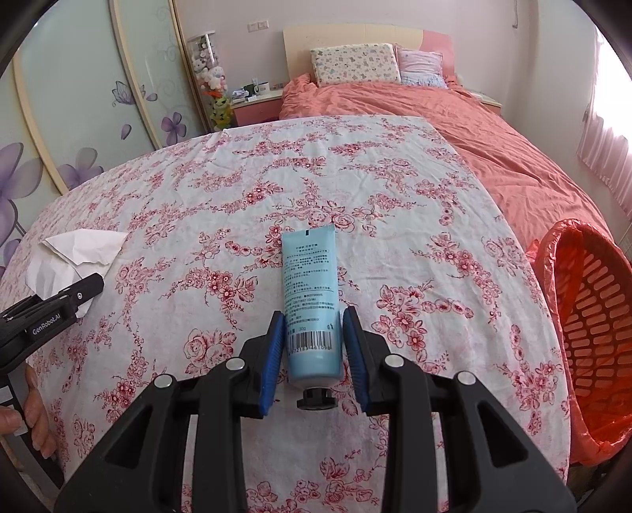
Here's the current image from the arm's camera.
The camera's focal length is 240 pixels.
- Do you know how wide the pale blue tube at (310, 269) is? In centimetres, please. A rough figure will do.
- 3cm wide.
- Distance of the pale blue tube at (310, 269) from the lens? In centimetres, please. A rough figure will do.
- It's 13cm away.
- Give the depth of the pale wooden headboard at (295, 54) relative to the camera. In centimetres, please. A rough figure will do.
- 143cm from the camera.
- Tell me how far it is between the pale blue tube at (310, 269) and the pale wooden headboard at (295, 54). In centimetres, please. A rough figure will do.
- Approximately 208cm.
